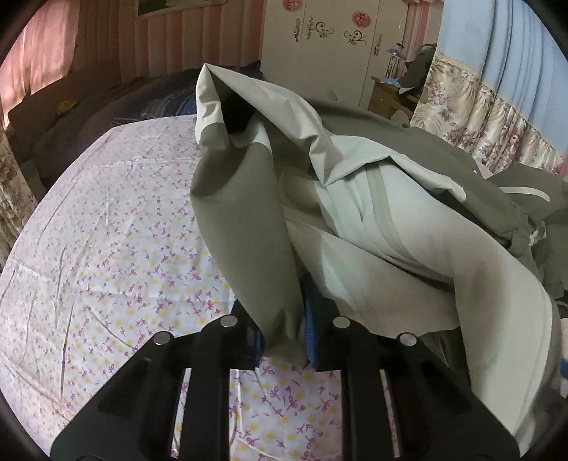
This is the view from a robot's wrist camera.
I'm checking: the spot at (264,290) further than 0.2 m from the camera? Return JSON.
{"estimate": false}
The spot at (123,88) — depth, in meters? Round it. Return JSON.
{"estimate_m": 1.72}
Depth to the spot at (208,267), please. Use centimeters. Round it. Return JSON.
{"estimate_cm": 15}
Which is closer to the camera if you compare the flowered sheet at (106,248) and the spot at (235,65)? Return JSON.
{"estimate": "flowered sheet at (106,248)"}
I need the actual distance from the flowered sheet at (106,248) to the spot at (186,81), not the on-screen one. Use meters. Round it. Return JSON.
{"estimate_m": 2.14}
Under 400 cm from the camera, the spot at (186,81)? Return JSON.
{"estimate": true}
